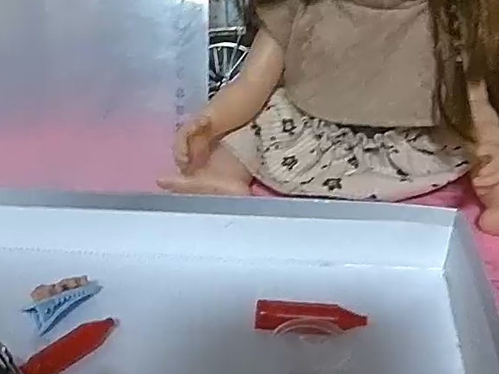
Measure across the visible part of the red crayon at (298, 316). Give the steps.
Physical span ≈ 4.6 cm
Endpoints: (255, 314), (366, 321)
Span in pixels = sqrt((366 - 255)^2 + (321 - 314)^2) = 111 px
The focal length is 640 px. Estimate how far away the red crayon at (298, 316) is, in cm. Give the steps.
Depth = focal length * physical span / span in pixels = 640 * 4.6 / 111 = 26.5 cm
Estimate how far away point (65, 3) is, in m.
0.369
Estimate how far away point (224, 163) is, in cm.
35.5
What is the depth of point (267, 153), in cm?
38.0
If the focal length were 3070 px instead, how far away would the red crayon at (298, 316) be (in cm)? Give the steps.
Depth = focal length * physical span / span in pixels = 3070 * 4.6 / 111 = 127.2 cm
